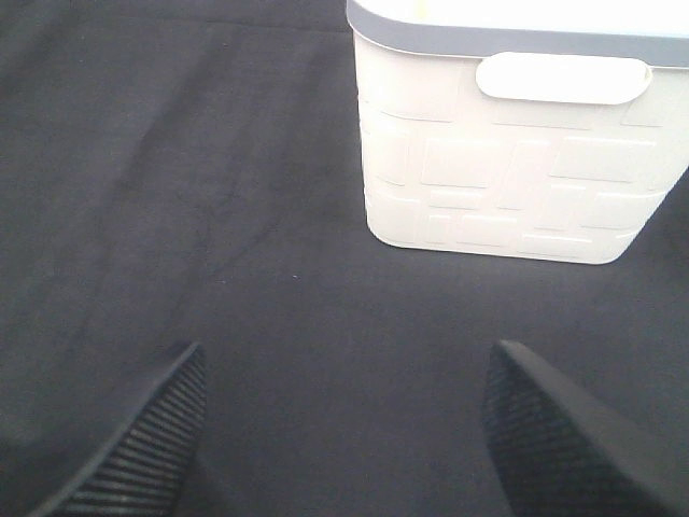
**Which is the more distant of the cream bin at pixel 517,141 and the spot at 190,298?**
The spot at 190,298

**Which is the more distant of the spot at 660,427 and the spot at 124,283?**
The spot at 124,283

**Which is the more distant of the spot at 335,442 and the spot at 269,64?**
The spot at 269,64

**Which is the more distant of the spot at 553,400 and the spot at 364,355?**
The spot at 364,355

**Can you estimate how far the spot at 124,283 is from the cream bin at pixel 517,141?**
31.5 cm

